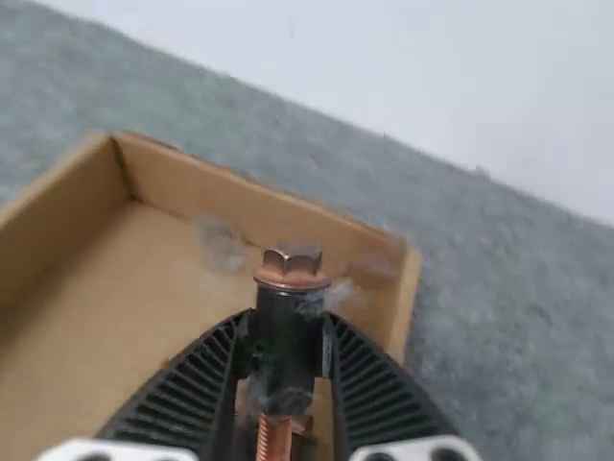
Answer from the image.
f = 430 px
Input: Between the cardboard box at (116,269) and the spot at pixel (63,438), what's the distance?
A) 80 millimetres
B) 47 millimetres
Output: A) 80 millimetres
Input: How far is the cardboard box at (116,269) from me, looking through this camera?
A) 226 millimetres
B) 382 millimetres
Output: A) 226 millimetres
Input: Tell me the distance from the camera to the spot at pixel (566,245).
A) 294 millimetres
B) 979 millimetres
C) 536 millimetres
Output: A) 294 millimetres
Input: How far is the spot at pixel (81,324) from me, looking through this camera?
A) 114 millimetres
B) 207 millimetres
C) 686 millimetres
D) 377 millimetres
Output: B) 207 millimetres
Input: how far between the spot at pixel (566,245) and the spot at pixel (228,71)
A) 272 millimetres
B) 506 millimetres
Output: A) 272 millimetres
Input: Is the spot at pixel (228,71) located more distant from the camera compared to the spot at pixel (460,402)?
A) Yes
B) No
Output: A) Yes
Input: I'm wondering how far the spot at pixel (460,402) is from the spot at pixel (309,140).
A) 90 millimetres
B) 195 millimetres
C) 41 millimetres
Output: B) 195 millimetres
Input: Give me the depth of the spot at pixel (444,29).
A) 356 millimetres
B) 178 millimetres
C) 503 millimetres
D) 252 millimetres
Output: D) 252 millimetres
